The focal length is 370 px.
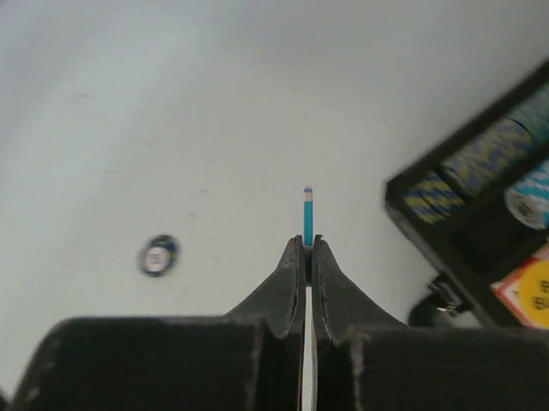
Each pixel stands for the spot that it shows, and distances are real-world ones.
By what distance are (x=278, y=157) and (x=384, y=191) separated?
0.451 ft

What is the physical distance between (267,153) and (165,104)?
0.155 m

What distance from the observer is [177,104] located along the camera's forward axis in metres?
0.471

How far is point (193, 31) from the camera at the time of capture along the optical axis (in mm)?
499

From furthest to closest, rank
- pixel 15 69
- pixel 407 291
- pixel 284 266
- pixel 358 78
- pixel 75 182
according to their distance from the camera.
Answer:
pixel 15 69, pixel 75 182, pixel 358 78, pixel 407 291, pixel 284 266

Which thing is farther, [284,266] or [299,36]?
[299,36]

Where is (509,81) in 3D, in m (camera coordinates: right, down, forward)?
(0.245, -0.130, 0.362)

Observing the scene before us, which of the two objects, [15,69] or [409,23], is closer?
[409,23]

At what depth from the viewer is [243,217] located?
1.329 ft

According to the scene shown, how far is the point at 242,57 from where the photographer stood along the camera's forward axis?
0.465 metres

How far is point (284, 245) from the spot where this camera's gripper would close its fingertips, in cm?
23.6

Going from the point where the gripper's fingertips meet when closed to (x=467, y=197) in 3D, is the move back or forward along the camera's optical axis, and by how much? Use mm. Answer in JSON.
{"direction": "forward", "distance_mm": 142}

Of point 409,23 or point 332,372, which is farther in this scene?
point 409,23

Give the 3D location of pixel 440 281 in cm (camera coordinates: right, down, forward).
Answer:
(13.6, 6.2, 29.1)

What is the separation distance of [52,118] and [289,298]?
54.4 cm

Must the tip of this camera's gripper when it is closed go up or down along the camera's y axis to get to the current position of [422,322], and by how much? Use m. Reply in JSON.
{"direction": "down", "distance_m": 0.083}

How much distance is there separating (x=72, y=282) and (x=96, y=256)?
0.127 feet

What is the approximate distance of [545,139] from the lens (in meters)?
0.284

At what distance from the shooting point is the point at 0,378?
0.433 m

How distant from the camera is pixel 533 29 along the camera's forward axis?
0.369 metres

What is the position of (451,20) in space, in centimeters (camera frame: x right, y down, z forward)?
(20.1, -21.2, 40.0)

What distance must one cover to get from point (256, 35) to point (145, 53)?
0.507 feet

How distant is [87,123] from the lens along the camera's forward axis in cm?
50.3

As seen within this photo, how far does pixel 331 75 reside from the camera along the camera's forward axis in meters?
0.423

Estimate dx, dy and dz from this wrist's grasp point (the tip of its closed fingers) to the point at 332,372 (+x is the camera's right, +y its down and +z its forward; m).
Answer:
(-0.006, 0.007, -0.097)

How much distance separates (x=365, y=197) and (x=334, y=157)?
57mm

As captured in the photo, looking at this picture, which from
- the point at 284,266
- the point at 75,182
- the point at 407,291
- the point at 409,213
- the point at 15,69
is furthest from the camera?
the point at 15,69
